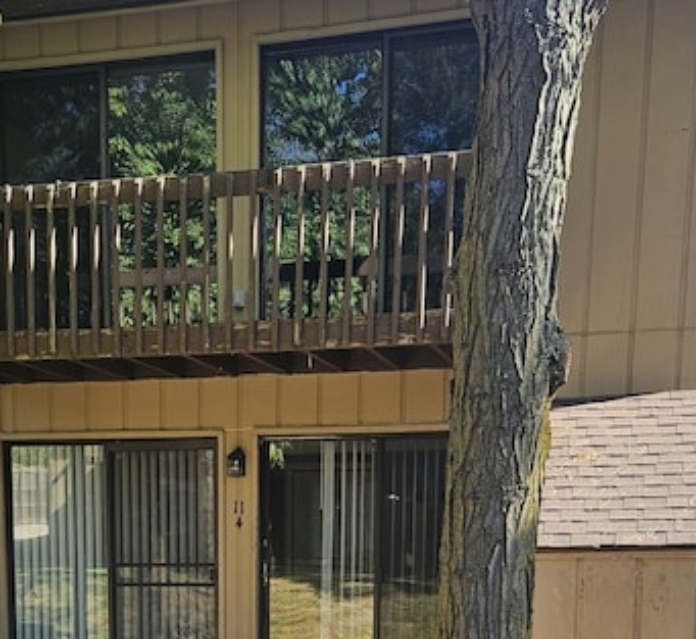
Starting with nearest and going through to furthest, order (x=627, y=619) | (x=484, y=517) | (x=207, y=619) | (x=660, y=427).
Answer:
(x=484, y=517), (x=627, y=619), (x=660, y=427), (x=207, y=619)

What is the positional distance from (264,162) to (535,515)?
4502mm

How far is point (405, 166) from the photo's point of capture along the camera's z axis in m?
5.22

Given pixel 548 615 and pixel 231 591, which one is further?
pixel 231 591

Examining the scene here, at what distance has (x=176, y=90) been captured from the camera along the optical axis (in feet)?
21.9

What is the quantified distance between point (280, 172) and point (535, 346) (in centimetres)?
318

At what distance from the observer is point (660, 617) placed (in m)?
4.47

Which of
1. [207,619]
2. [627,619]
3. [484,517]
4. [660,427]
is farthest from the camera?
[207,619]

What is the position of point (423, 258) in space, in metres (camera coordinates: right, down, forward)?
(0.45, -0.37, 4.99)

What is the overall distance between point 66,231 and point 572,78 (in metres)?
4.78

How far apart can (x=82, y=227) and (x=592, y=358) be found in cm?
409

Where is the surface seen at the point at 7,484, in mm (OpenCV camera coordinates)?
(-2942, 1426, 6696)

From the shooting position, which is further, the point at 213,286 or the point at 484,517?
the point at 213,286

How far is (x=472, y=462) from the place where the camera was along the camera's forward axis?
2.53m

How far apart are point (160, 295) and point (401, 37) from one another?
8.82 feet

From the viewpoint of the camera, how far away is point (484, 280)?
2591 millimetres

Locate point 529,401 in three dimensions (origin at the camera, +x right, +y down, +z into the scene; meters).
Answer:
(0.57, 0.26, 2.55)

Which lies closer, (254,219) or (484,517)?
(484,517)

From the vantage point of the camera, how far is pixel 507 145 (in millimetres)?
2638

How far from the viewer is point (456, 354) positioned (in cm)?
264

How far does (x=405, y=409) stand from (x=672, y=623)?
2.37 meters

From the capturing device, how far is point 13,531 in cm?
667

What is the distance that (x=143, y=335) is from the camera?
5.55m
